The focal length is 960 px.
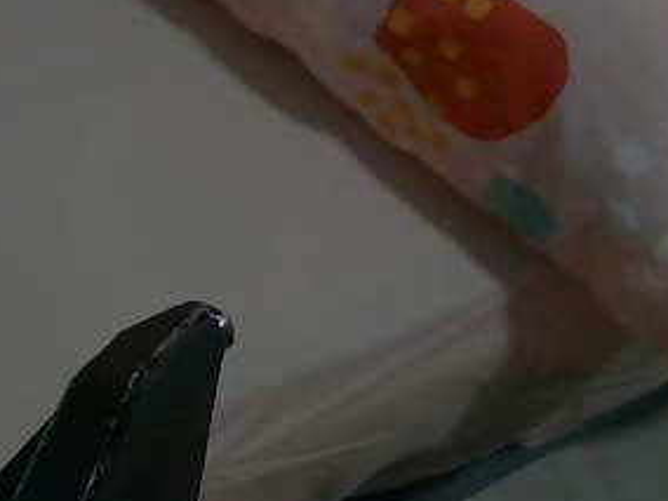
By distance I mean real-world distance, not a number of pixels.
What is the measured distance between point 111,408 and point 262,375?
30.6cm

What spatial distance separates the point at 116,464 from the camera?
82 mm

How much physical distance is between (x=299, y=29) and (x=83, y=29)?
107 mm

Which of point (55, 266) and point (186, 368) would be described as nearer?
point (186, 368)

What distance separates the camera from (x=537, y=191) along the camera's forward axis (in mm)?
385

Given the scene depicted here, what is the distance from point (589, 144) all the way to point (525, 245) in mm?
80

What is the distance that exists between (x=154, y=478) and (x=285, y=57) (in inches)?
15.05

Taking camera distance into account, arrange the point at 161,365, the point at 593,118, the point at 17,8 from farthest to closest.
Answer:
1. the point at 17,8
2. the point at 593,118
3. the point at 161,365

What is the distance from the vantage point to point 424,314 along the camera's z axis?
416 millimetres

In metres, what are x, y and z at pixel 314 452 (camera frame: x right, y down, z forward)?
(-0.008, 0.086, 0.414)

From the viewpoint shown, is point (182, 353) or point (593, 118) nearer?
point (182, 353)

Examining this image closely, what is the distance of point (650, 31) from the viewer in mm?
363

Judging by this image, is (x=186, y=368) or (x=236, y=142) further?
(x=236, y=142)

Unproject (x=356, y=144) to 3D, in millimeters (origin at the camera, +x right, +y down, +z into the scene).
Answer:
(11, -49, 444)

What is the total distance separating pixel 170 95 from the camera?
43.8 centimetres

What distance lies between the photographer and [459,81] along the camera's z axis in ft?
1.249

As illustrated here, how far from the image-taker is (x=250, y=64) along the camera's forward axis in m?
0.452

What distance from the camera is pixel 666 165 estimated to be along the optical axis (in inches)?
14.13

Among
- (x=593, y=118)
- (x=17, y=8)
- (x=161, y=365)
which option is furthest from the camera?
(x=17, y=8)

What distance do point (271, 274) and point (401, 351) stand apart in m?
0.064

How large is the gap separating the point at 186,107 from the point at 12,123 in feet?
0.237

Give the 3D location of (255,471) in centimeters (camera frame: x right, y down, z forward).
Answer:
(-3.1, 9.1, 39.9)

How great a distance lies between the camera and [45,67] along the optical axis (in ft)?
1.421
